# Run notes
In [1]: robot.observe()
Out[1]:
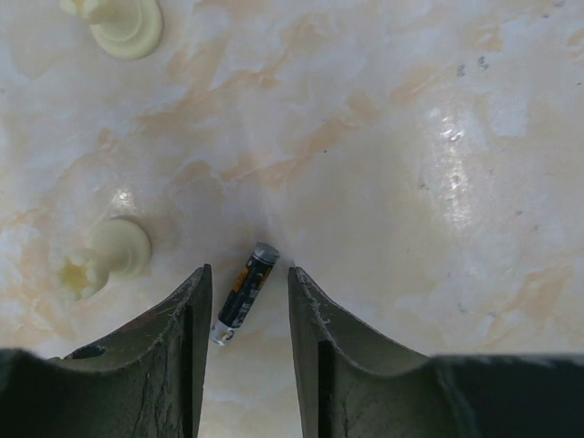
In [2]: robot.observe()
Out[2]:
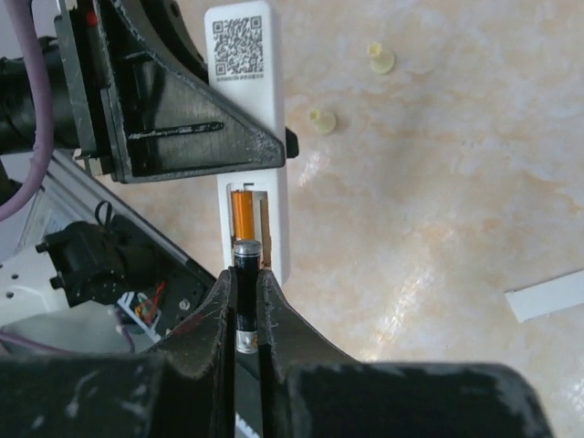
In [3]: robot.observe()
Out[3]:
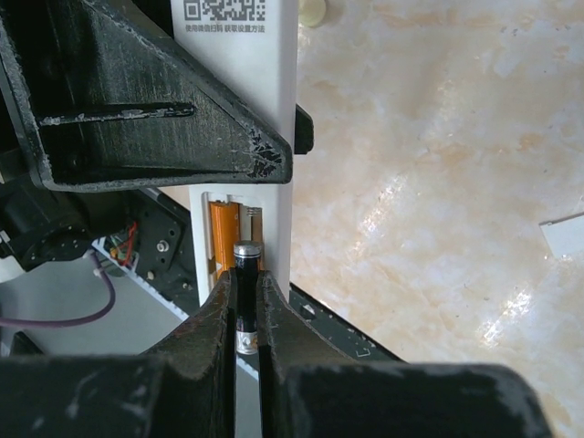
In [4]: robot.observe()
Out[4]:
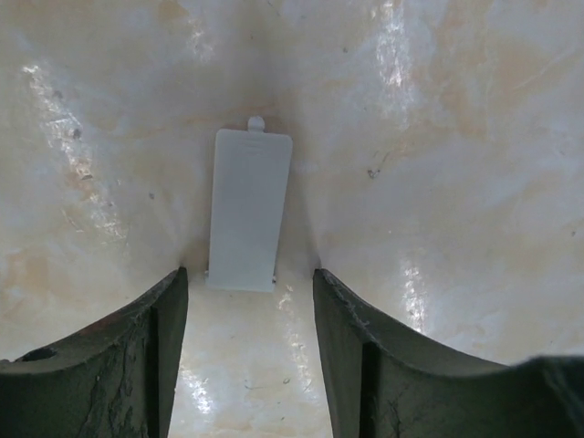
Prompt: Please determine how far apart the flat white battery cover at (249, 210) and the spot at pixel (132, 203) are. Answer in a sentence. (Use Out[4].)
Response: Measured in 3D, the distance from the flat white battery cover at (249, 210) to the spot at pixel (132, 203) is 4.0 cm.

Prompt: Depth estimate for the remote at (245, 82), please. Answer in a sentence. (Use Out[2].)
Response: The depth of the remote at (245, 82) is 19.4 cm.

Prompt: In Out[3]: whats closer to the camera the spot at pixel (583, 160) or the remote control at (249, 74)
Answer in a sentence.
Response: Between the spot at pixel (583, 160) and the remote control at (249, 74), the one more in the foreground is the remote control at (249, 74).

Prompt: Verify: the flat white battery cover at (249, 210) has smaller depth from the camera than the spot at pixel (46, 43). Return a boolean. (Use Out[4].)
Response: false

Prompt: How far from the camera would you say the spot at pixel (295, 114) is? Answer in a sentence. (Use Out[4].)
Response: In camera coordinates, the spot at pixel (295, 114) has a depth of 12.2 cm.

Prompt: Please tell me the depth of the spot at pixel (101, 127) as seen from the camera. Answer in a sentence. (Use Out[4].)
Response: The camera is separated from the spot at pixel (101, 127) by 11.8 cm.

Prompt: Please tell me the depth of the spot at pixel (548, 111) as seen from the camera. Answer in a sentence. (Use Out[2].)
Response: The spot at pixel (548, 111) sits 34.8 cm from the camera.

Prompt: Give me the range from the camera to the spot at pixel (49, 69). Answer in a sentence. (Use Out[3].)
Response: Relative to the camera, the spot at pixel (49, 69) sits at a depth of 11.5 cm.

